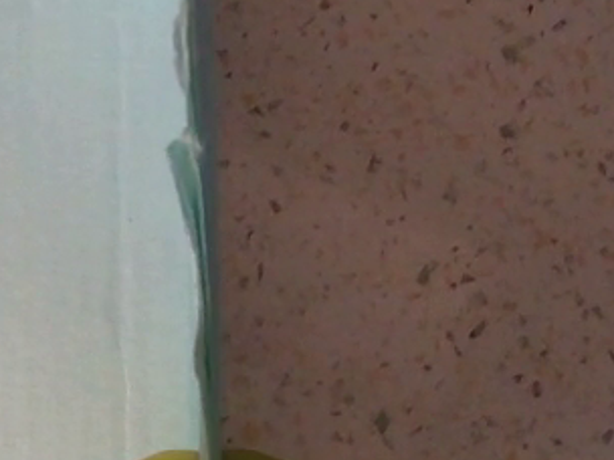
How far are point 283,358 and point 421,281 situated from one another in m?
0.033

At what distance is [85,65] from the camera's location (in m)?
0.148

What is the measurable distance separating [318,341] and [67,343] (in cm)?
5.0

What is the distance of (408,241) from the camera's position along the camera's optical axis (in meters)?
0.170

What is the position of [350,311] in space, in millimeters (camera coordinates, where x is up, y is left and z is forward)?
(-17, -8, 165)

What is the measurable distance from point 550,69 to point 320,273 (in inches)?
2.76

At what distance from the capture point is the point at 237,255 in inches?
6.25

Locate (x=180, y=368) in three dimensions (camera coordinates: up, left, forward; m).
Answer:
(-0.027, 0.024, 0.151)

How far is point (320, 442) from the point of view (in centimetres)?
16.1

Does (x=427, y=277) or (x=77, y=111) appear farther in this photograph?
(x=427, y=277)

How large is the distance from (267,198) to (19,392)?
0.201 ft

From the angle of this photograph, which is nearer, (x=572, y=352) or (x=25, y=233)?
(x=25, y=233)

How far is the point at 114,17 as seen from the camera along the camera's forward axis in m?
0.150

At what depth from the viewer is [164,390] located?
15.0 centimetres

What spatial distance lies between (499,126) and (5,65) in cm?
10.5

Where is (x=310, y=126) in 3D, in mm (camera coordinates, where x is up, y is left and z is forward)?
(22, 0, 165)

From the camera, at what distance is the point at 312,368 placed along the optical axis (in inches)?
6.37

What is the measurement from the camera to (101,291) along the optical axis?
14.7 cm

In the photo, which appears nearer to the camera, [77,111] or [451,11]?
[77,111]

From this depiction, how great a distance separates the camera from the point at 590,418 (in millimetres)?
178

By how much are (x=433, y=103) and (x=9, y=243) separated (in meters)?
0.093
